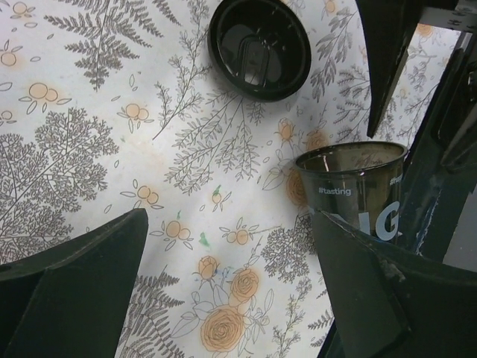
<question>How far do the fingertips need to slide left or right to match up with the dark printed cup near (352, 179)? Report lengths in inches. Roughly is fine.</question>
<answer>Right by 3 in.</answer>
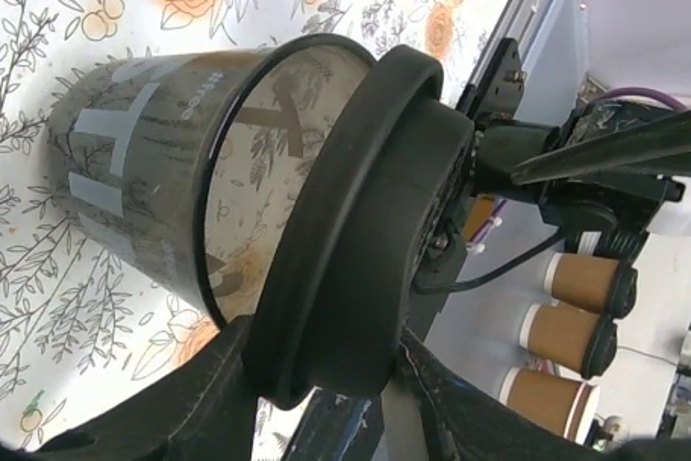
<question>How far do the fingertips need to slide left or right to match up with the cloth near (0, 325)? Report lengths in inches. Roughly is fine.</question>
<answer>Left by 4 in.</answer>
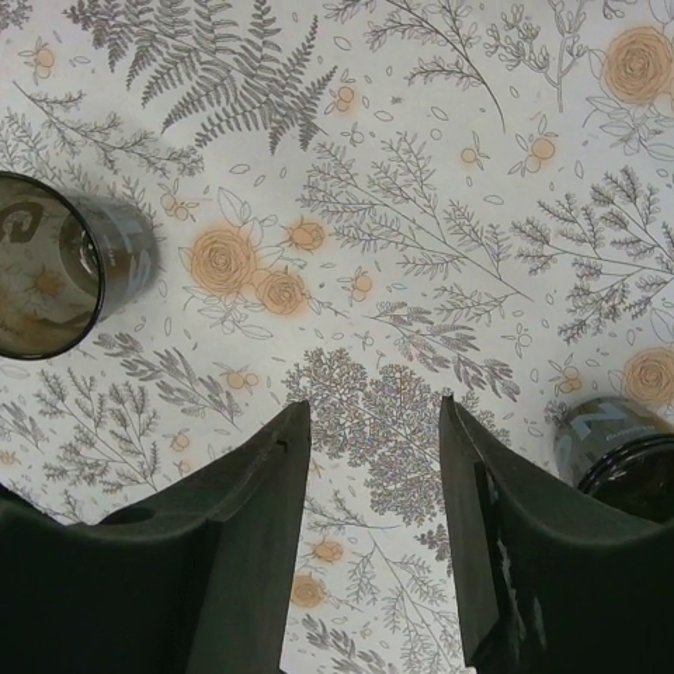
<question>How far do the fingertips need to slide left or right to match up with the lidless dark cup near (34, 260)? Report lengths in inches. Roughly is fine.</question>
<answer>Left by 8 in.</answer>
